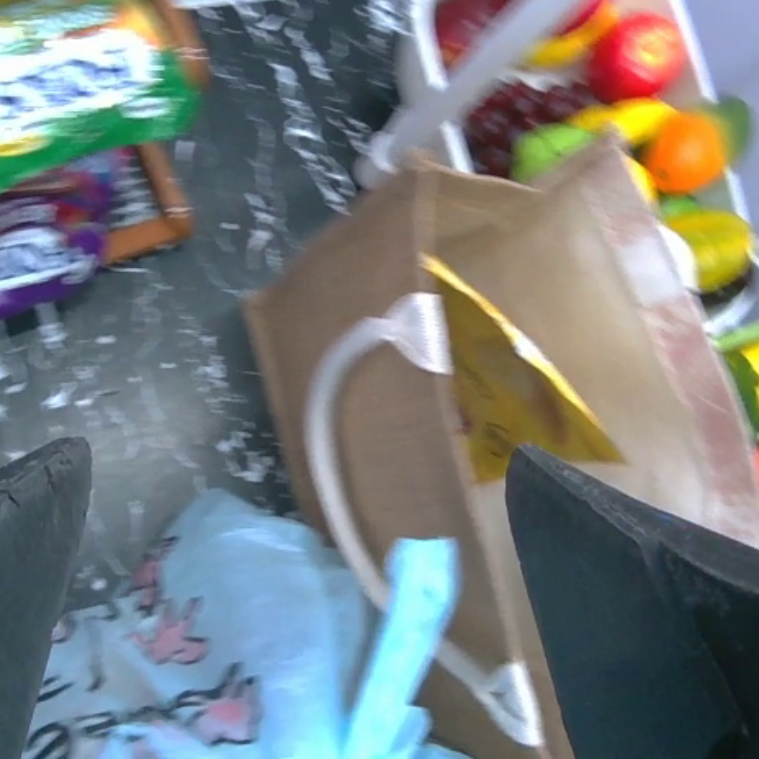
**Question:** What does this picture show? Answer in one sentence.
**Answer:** A gripper's two dark jaws are over a brown bag with white handles, which sits on a dark marbled surface near a light blue plastic bag, snack packets and a container of fruit.

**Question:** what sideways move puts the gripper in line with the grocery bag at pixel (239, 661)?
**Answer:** 2.9 cm left

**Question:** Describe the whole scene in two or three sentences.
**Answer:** An open brown bag with white handles lies at an angle on a dark surface with white marbling, and a shiny yellow packet is inside it. A light blue plastic bag with pink printed figures is at the bottom, colorful packets are at the upper left, and a white container of brightly colored fruit is at the upper right. The dark jaws of a gripper show at the lower left and lower right, and the picture is a little blurry.

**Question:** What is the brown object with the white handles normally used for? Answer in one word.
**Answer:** Carrying

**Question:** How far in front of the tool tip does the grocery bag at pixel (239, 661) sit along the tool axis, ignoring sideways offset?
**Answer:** ~2.6 cm

